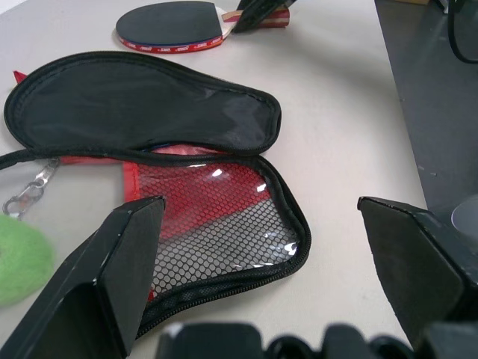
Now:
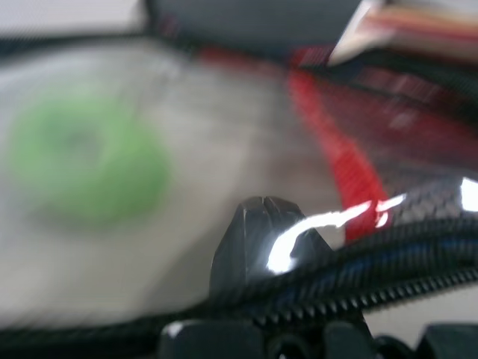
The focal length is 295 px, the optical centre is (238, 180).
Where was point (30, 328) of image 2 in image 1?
on the gripper
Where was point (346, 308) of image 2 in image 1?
on the gripper
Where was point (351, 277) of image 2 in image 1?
on the gripper
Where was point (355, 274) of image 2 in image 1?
on the gripper
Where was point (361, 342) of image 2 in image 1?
on the gripper
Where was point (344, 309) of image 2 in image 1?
on the gripper
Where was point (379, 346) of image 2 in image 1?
on the gripper
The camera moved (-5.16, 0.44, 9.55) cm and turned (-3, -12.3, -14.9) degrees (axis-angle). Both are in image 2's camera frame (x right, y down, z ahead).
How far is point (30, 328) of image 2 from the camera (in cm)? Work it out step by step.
Match in image 1: it moves with the camera, so can't triangulate
Depth by eye ≈ 5.6 cm
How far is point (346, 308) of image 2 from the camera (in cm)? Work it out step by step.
Match in image 1: it moves with the camera, so can't triangulate
Depth by eye ≈ 6.6 cm
